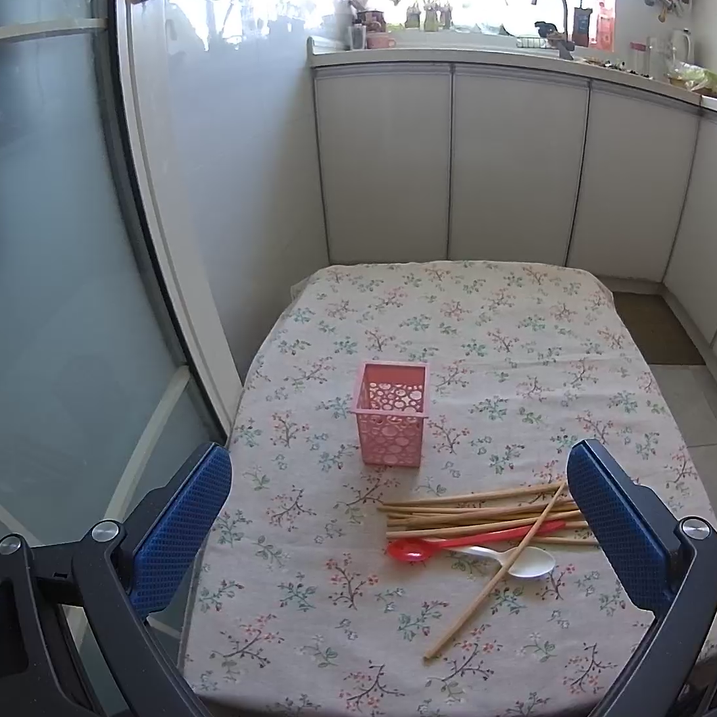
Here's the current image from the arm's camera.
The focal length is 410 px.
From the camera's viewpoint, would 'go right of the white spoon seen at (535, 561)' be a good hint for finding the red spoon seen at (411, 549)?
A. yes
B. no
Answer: B. no
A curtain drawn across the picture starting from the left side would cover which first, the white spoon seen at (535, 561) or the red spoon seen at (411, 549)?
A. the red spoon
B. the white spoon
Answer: A. the red spoon
